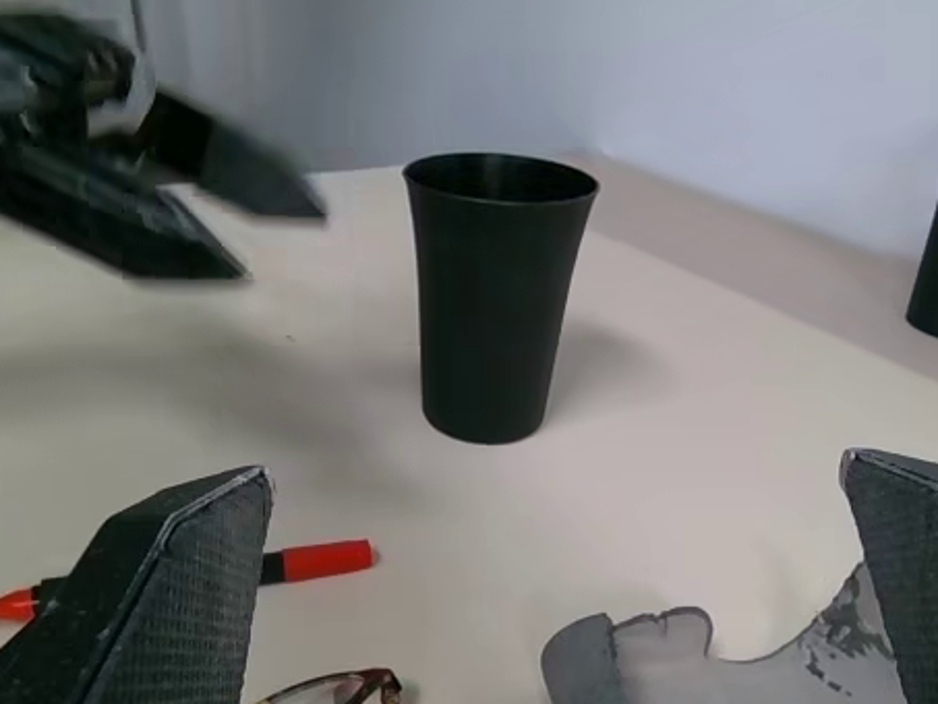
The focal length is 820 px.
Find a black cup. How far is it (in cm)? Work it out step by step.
Location: (483, 361)
Edge pixels: (501, 156), (501, 442)
Apparent span = 442 - 156 = 286 px
True span ~ 13.0 cm
Distance = focal length * true span / apparent span = 820 * 13.0 / 286 = 37.3 cm
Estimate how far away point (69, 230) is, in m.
0.222
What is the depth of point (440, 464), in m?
0.368
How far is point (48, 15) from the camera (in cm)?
24.2
